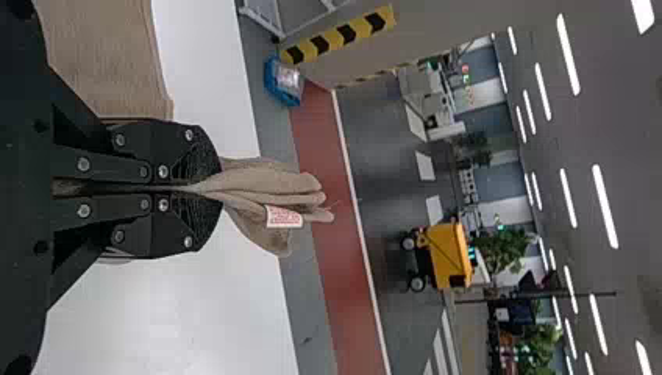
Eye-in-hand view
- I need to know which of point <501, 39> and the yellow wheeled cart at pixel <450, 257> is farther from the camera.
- point <501, 39>
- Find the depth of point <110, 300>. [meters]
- 0.269 meters.
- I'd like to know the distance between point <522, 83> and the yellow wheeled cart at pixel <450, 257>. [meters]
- It comes to 7.597 meters.
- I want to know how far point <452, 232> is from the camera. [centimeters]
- Close to 399.7 centimeters.
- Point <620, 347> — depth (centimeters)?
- I'd say 579.6 centimeters.
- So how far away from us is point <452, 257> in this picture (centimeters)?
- It's 390.3 centimeters away.
